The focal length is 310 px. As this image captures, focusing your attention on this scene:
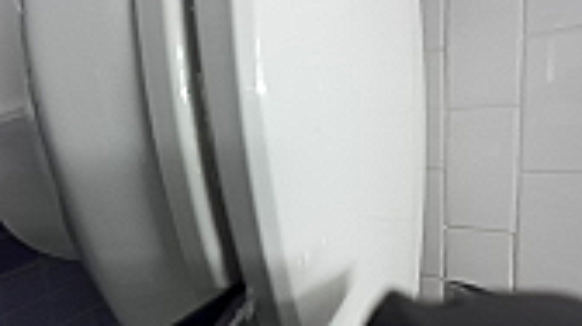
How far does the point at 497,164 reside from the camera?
0.425 metres

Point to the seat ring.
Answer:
(161, 130)

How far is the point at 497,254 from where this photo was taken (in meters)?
0.438

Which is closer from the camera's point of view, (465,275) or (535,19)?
(535,19)

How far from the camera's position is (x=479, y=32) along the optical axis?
0.417 meters

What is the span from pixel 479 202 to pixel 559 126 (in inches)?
5.22

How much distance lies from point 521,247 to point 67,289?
66.8cm

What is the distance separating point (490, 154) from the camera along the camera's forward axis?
42.7cm

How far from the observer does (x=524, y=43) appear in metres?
0.393

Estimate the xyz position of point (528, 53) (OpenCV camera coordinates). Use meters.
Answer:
(0.306, -0.149, 0.392)

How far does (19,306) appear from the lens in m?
0.428

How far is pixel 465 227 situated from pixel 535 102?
0.189 m

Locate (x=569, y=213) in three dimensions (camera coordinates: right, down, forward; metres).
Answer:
(0.358, 0.053, 0.391)

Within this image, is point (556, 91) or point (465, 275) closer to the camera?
point (556, 91)

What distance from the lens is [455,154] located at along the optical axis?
0.450 m

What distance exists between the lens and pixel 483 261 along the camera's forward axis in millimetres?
448

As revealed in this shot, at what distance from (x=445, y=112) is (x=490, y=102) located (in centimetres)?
5.6
